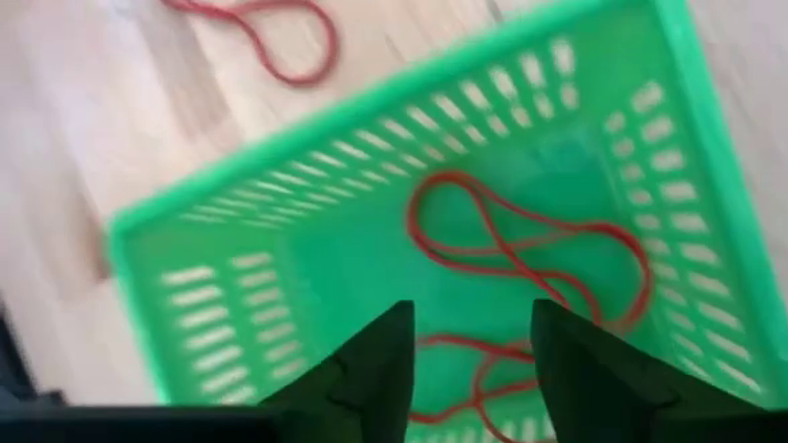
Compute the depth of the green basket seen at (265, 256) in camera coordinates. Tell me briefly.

6.4 inches, roughly.

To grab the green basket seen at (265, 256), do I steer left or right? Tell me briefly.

Left, as far as I can tell.

